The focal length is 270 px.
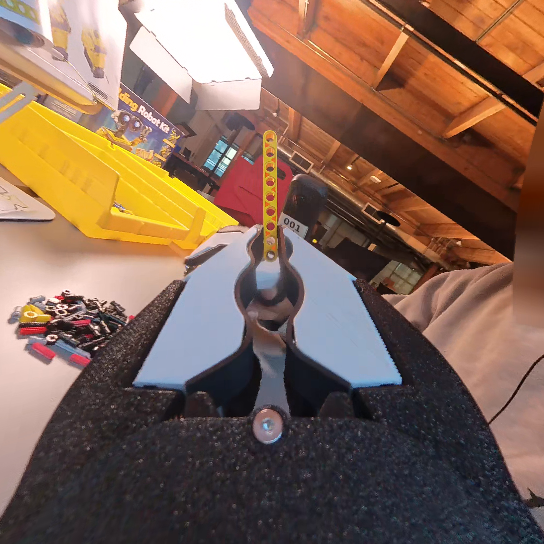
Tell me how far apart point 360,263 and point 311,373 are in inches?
54.58

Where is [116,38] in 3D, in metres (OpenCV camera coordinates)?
(-0.224, -0.338, 0.370)

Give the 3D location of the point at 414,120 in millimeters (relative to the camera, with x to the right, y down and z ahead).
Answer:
(2022, -2156, 3639)

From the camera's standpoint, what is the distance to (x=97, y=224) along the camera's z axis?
0.36 meters

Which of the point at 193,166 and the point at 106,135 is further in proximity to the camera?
the point at 193,166

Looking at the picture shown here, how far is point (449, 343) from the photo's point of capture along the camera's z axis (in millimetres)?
325

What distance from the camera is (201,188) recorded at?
439.6 centimetres

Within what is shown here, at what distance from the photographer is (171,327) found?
0.08 metres

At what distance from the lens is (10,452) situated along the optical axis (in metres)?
0.14

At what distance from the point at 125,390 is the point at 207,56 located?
790 millimetres

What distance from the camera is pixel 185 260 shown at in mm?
206

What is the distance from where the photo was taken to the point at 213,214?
77.3 centimetres

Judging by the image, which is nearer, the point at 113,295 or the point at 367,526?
the point at 367,526

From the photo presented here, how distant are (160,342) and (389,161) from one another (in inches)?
180.04

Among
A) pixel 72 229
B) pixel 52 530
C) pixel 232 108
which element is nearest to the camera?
pixel 52 530

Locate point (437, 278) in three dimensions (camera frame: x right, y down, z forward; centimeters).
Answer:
(25.7, 0.9, 41.2)

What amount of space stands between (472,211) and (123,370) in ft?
16.44

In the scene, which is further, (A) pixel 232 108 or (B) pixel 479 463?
(A) pixel 232 108

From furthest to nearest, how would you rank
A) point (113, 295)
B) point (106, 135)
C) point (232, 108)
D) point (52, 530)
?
point (232, 108) > point (106, 135) > point (113, 295) > point (52, 530)

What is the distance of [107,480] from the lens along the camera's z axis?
0.05 meters

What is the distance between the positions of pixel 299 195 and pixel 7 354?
27.6cm

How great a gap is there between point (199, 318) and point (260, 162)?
1190mm

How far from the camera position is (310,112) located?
3.92 metres
